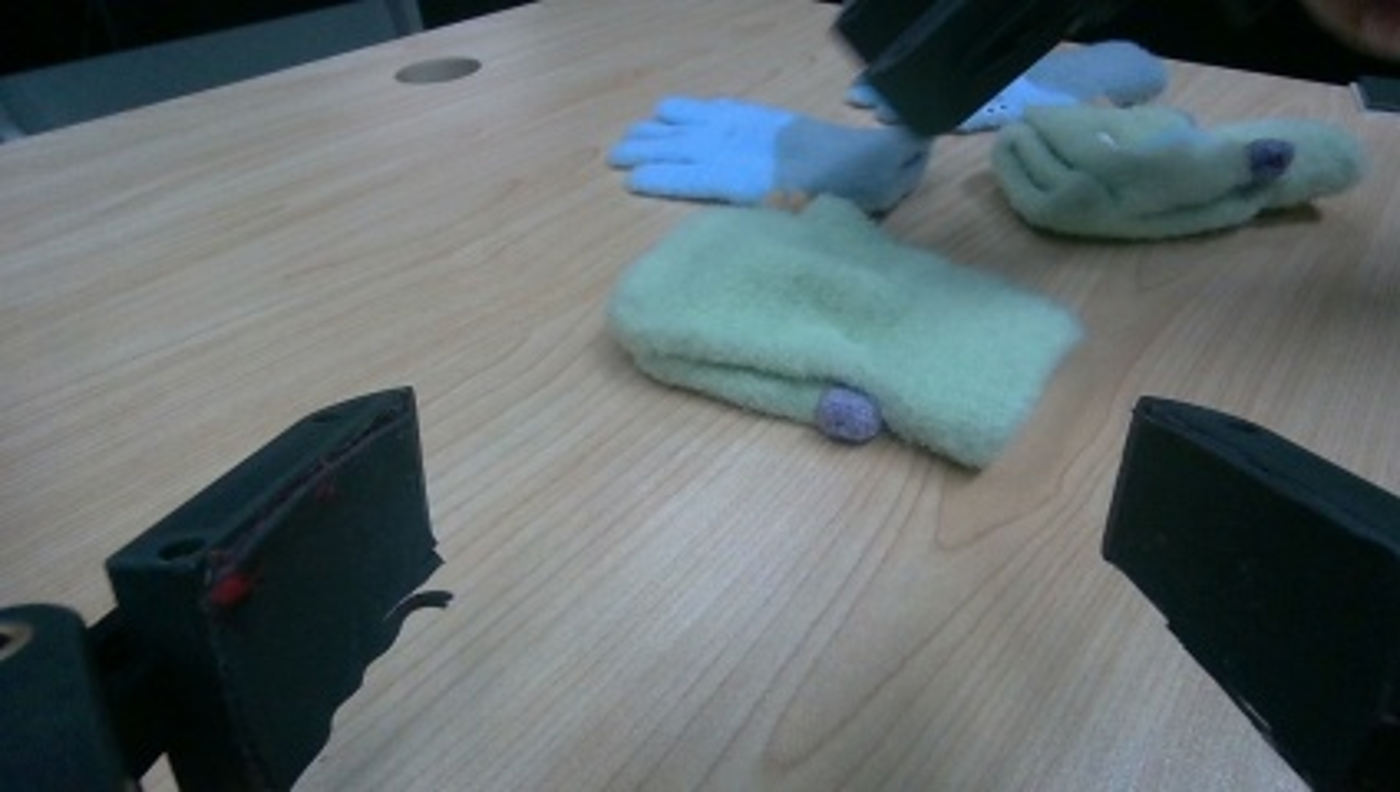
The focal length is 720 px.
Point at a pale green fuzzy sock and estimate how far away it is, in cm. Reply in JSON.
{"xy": [780, 305], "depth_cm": 18.8}
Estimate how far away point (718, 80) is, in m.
0.39
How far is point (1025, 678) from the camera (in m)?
0.13
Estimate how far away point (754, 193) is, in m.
0.27
